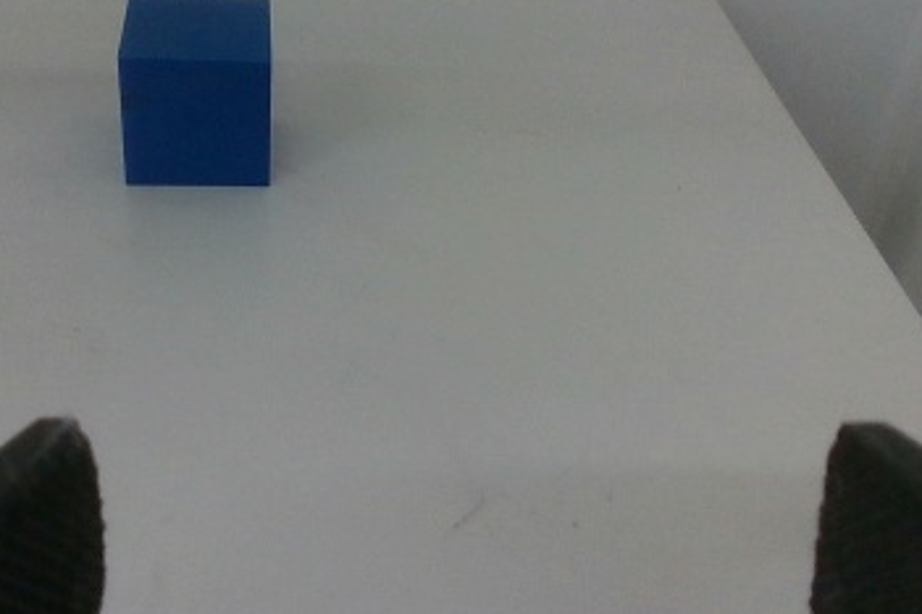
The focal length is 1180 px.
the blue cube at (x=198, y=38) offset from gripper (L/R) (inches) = left: 3
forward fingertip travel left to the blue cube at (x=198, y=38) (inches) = 12
